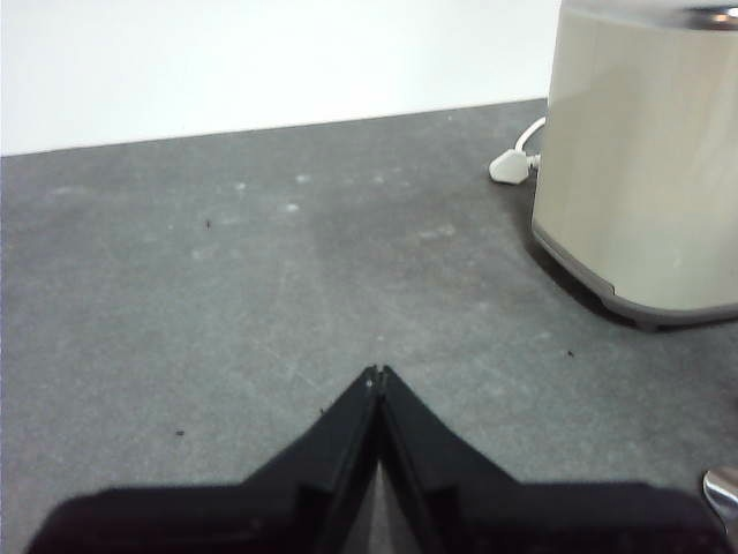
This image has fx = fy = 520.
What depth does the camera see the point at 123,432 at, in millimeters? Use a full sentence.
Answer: The photo places the point at 123,432 at a depth of 272mm.
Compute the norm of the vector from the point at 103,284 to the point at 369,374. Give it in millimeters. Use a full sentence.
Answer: The actual distance between the point at 103,284 and the point at 369,374 is close to 334mm.
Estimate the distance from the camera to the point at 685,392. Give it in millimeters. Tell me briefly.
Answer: The scene depth at the point at 685,392 is 279mm.
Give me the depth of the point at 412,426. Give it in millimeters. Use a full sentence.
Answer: Seen from the camera, the point at 412,426 lies at a depth of 98mm.
